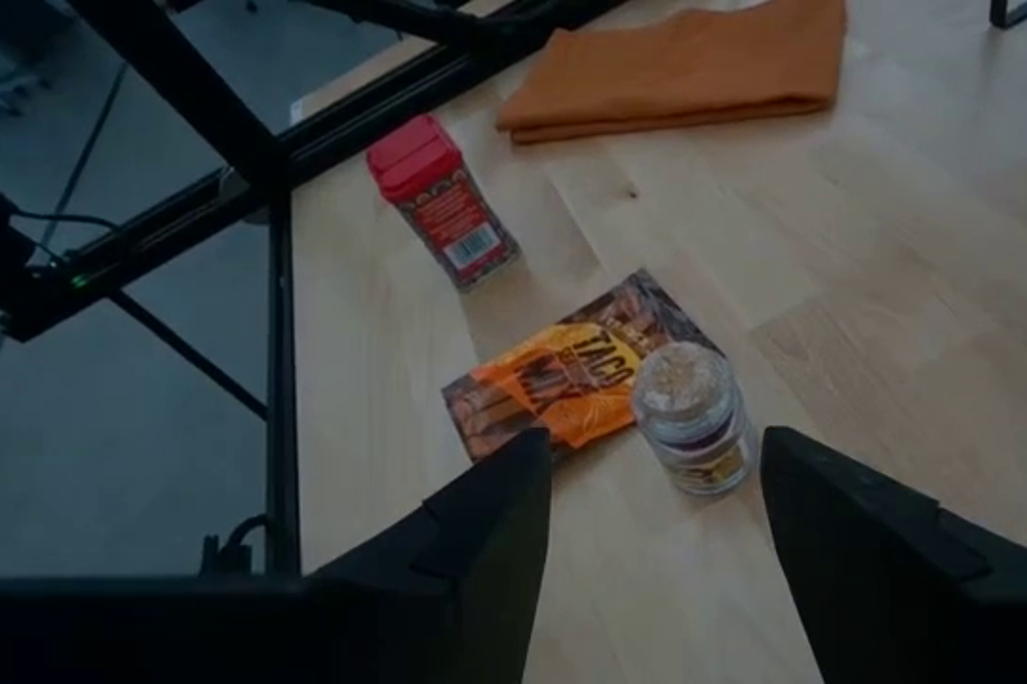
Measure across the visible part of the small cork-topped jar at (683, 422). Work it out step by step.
True size ≈ 3.7 cm
Endpoints: (647, 437), (740, 399)
Size in pixels = √((740 - 647)² + (437 - 399)²) = 100 px
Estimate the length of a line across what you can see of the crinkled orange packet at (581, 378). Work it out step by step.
True size ≈ 12.5 cm
Endpoints: (467, 447), (687, 315)
Size in pixels = √((687 - 467)² + (447 - 315)²) = 257 px
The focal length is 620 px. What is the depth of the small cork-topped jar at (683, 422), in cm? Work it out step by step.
Depth = focal length × true size / size in pixels = 620 × 3.7 / 100 = 22.9 cm
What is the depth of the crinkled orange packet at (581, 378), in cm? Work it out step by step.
Depth = focal length × true size / size in pixels = 620 × 12.5 / 257 = 30.2 cm
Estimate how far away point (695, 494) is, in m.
0.255
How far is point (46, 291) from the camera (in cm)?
54.6
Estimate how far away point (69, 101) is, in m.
4.038
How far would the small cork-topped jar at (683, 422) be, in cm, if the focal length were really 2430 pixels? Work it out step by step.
Depth = focal length × true size / size in pixels = 2430 × 3.7 / 100 = 89.9 cm
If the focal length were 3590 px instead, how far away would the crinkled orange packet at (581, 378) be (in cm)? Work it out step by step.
Depth = focal length × true size / size in pixels = 3590 × 12.5 / 257 = 174.6 cm
